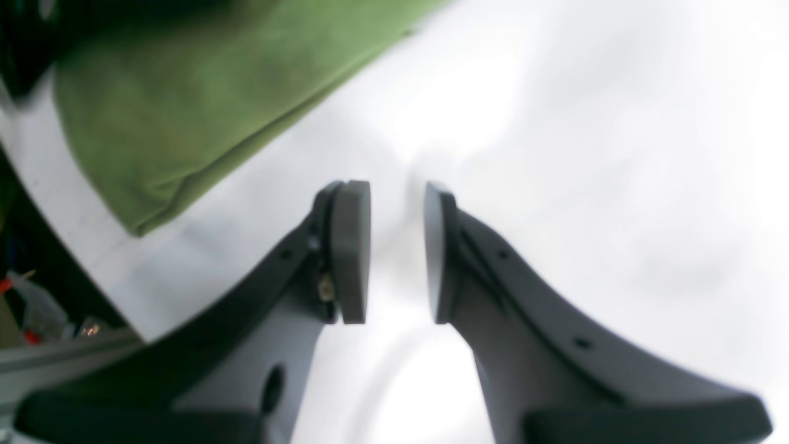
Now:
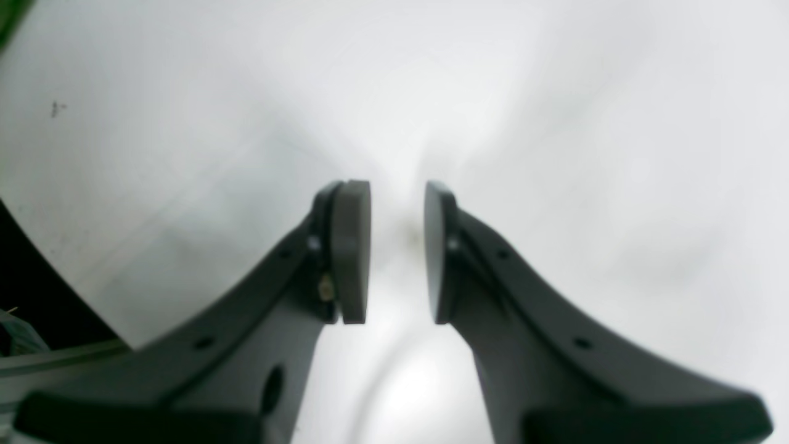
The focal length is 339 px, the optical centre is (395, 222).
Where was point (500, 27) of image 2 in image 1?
[595, 24]
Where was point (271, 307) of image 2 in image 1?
on the gripper
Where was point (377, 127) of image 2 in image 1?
[435, 132]
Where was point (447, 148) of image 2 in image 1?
[515, 164]
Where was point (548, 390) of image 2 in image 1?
on the gripper
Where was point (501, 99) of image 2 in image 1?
[586, 112]
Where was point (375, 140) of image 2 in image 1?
[432, 146]
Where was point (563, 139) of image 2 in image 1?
[655, 166]
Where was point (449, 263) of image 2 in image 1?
on the gripper
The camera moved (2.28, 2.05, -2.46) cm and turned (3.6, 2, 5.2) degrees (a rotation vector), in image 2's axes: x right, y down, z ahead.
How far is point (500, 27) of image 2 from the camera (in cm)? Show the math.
In image 1: (595, 24)
Lens distortion: small
Without the rotation = (595, 24) rotated by (-3.6, -2, -5.2) degrees = (556, 39)
Shift in x = 556 - 500 = 56 px
Pixels from centre = 556 - 395 = 161 px
Depth = (focal length · move right - pixels from centre · move ahead) / shift = (339 · 2.28 - 161 · (-2.46)) / 56 = (772.92 - (-396.06)) / 56 = 1168.98 / 56 = 20.9 cm
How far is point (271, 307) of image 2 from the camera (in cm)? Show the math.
In image 1: it moves with the camera, so can't triangulate
Estimated depth ≈ 6.7 cm
